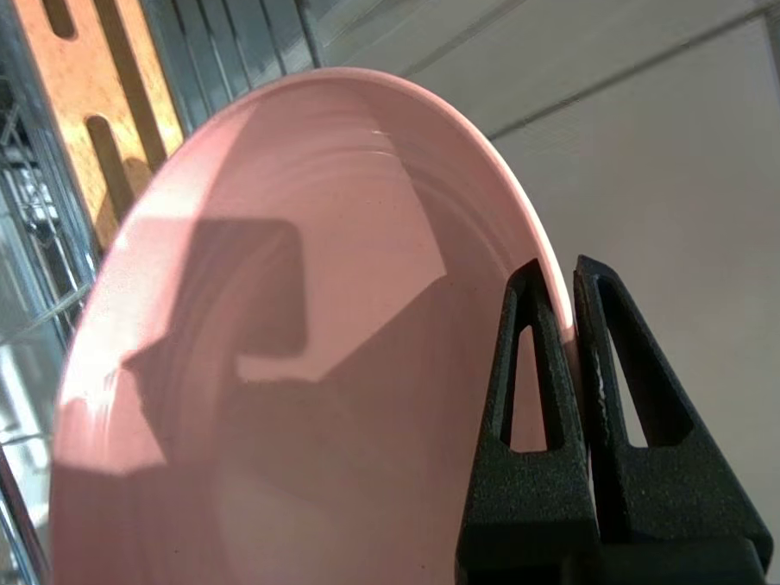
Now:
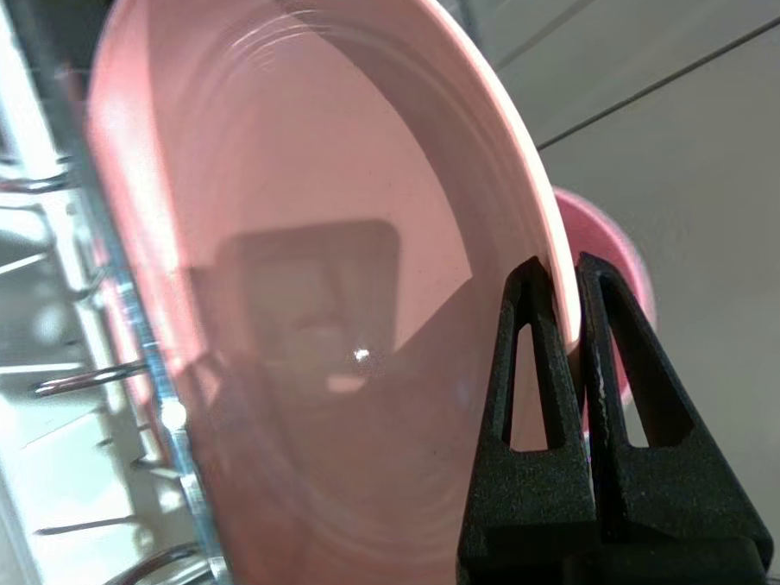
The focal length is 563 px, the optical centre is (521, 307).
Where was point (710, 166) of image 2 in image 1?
[532, 204]
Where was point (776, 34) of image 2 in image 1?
[577, 100]
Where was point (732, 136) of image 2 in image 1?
[548, 181]
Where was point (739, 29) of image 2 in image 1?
[550, 93]
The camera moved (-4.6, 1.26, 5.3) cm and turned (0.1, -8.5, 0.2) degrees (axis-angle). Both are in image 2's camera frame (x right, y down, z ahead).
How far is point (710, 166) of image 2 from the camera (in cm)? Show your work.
In image 1: (532, 204)
Lens distortion: small
With the camera's turn undone = (532, 204) rotated by (-0.1, 8.5, -0.2) degrees = (616, 203)
Shift in x = 616 - 710 = -94 px
Pixels from centre = 616 - 521 = 95 px
Depth = (focal length * move right - pixels from centre * move ahead) / shift = (563 * (-4.6) - 95 * 5.3) / (-94) = (-2589.8 - 503.5) / (-94) = -3093.3 / (-94) = 32.9 cm
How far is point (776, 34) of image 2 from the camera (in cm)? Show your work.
In image 1: (577, 100)
Lens distortion: small
With the camera's turn undone = (577, 100) rotated by (-0.1, 8.5, -0.2) degrees = (662, 95)
Shift in x = 662 - 776 = -114 px
Pixels from centre = 662 - 521 = 141 px
Depth = (focal length * move right - pixels from centre * move ahead) / shift = (563 * (-4.6) - 141 * 5.3) / (-114) = (-2589.8 - 747.3) / (-114) = -3337.1 / (-114) = 29.3 cm
